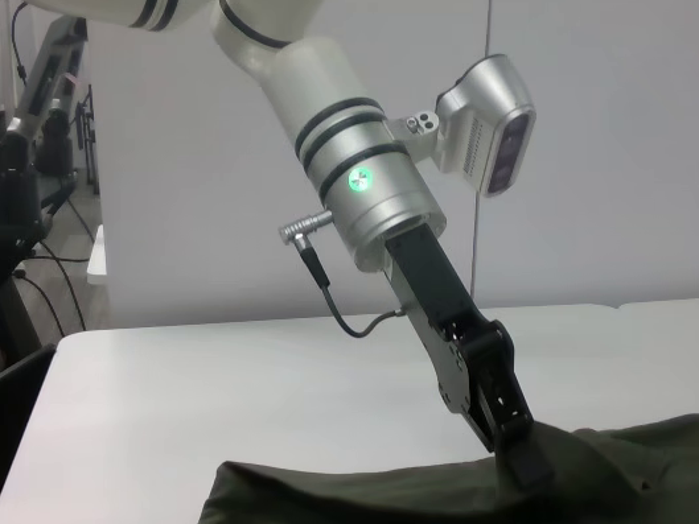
1. How far is the surface at column 515, row 486 from where the picture was taken (metres)?
From the viewpoint of this photo, the surface at column 515, row 486 is 0.471 meters away.
2. Quick one: depth of the surface at column 138, row 235 (metres)?
The range from the camera to the surface at column 138, row 235 is 0.838 meters.
3. Is it the surface at column 21, row 219 or the surface at column 234, row 442 that's closer to the camera?
Weighing the surface at column 21, row 219 against the surface at column 234, row 442 for camera distance, the nearer is the surface at column 234, row 442.
4. Which lies at the greater depth: the surface at column 153, row 156 or the surface at column 498, row 424?
Ranking the surface at column 153, row 156 and the surface at column 498, row 424 by depth, the farther comes out as the surface at column 153, row 156.
